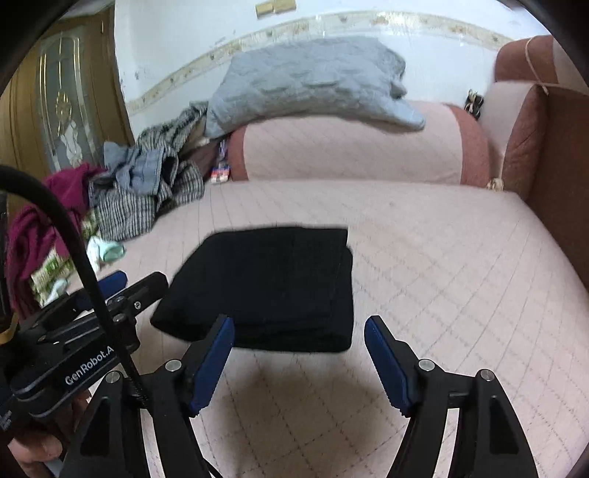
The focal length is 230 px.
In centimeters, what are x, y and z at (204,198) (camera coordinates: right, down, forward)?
(-26.1, -17.9, 60.1)

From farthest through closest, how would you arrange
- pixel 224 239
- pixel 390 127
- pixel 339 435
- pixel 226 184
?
pixel 226 184
pixel 390 127
pixel 224 239
pixel 339 435

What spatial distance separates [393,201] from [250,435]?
1.406 feet

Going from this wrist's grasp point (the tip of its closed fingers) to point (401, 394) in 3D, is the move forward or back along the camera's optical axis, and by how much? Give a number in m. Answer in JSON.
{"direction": "back", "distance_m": 0.066}

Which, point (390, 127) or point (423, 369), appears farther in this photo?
point (390, 127)

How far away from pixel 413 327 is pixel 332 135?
1.706 ft

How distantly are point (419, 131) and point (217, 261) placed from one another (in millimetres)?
547

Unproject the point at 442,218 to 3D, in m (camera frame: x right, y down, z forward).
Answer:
(0.258, -0.074, 0.331)

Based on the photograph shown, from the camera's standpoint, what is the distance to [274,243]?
0.241 m

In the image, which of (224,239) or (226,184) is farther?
(226,184)

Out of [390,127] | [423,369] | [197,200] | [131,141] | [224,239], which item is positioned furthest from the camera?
[131,141]

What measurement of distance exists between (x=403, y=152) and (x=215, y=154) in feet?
1.958

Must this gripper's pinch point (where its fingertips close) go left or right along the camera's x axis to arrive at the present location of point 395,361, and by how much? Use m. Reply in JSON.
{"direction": "right", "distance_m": 0.038}

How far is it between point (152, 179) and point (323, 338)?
596 millimetres

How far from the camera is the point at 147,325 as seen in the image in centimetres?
24.3

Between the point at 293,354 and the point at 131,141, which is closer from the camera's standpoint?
the point at 293,354

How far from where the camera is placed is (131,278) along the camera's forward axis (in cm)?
33.7

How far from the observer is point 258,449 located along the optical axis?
0.127 m

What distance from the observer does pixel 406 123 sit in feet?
1.404

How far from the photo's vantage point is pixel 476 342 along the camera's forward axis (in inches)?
6.13

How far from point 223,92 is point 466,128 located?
750 mm

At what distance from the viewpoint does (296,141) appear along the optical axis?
57.0 cm

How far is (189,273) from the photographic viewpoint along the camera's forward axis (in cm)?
24.1

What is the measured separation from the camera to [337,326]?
0.594ft

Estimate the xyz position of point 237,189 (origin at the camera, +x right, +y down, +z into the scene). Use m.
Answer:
(-0.161, -0.200, 0.604)

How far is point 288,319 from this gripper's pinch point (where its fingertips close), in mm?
45

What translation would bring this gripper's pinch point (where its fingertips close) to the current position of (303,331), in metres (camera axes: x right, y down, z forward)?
(0.006, 0.020, 0.046)
